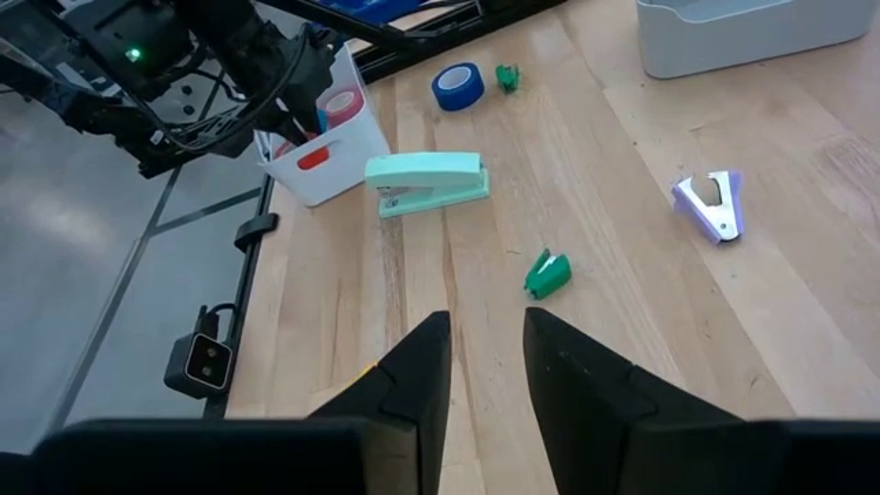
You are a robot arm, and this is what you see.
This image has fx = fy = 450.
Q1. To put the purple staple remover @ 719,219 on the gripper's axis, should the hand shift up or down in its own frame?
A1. Down

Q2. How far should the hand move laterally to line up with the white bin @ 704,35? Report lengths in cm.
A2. Right: 22.3 centimetres

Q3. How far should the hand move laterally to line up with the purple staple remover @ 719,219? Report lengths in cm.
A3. Right: 19.0 centimetres

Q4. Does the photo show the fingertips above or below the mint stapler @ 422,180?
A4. Below

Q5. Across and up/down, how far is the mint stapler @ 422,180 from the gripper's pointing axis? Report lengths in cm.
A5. Left: 3.0 centimetres, down: 3.2 centimetres

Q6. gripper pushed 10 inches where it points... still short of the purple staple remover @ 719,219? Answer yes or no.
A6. No

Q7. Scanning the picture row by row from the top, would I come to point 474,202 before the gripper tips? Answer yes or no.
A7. Yes

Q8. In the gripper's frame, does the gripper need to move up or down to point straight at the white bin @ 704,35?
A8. Up

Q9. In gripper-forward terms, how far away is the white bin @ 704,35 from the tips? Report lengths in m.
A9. Roughly 0.340 metres

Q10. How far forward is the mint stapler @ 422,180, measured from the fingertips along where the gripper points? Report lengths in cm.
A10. Roughly 32.6 centimetres

